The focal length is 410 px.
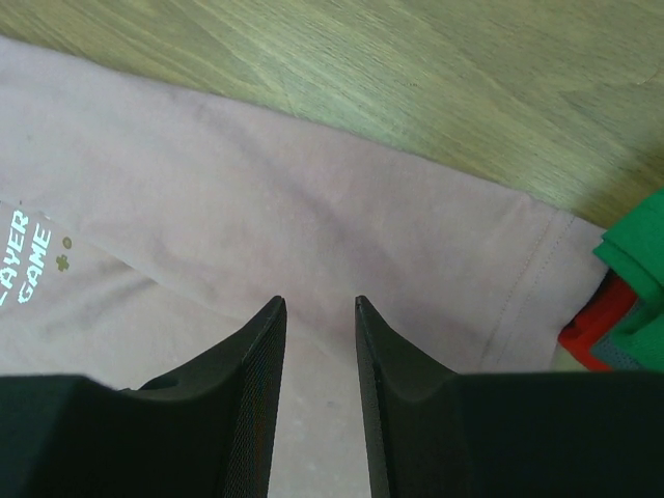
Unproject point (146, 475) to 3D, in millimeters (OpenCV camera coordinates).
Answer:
(-22, 27, 48)

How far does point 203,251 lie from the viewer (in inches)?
8.54

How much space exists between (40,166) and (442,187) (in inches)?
9.37

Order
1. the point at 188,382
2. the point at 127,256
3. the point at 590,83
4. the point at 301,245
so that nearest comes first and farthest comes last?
the point at 188,382, the point at 590,83, the point at 301,245, the point at 127,256

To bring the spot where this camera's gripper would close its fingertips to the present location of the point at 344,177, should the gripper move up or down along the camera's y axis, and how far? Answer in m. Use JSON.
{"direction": "up", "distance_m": 0.053}

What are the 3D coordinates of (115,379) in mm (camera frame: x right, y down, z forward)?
(-135, 79, 249)

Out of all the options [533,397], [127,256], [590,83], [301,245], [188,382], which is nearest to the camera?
[533,397]

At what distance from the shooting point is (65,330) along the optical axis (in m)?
0.257

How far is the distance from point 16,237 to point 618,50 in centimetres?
33.9

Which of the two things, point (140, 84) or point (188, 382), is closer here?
point (188, 382)

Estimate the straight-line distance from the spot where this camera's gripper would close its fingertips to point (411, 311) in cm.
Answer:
5.7

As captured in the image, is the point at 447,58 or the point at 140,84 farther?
the point at 140,84

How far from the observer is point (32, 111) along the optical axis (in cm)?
24.2

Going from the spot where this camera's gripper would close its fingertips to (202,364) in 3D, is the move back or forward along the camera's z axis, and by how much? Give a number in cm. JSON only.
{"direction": "back", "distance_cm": 6.3}

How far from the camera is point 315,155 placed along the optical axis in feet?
0.625

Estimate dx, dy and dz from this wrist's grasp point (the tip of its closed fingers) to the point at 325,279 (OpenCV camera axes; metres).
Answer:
(0.001, -0.006, 0.049)

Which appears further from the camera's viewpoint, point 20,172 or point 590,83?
point 20,172

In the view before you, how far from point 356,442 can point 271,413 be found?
4.35 inches

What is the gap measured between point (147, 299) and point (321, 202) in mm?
120

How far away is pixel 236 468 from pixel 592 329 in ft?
0.446

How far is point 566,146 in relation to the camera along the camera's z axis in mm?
161

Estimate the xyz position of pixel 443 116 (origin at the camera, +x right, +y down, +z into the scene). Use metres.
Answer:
(0.047, -0.058, 0.175)

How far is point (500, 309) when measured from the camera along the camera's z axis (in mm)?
175

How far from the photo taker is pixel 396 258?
18.6 centimetres

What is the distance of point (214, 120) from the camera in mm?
202

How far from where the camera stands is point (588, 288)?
15.7 centimetres

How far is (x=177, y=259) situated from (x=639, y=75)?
225 mm
